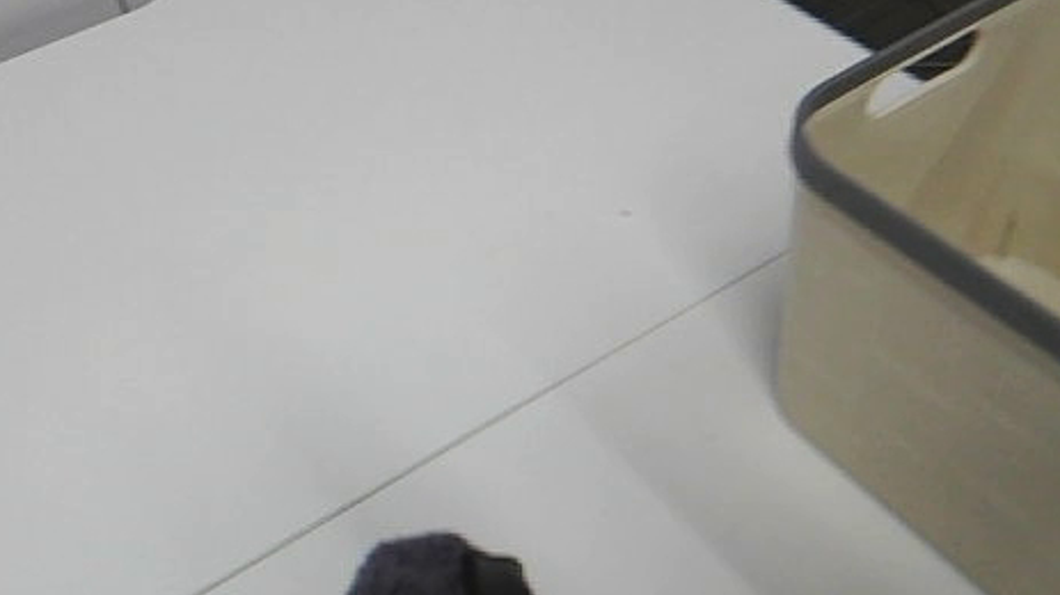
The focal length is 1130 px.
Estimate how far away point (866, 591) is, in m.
0.605
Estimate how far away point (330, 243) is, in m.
0.816
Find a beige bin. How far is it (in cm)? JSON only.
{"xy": [981, 346], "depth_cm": 49.8}
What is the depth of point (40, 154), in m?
0.910
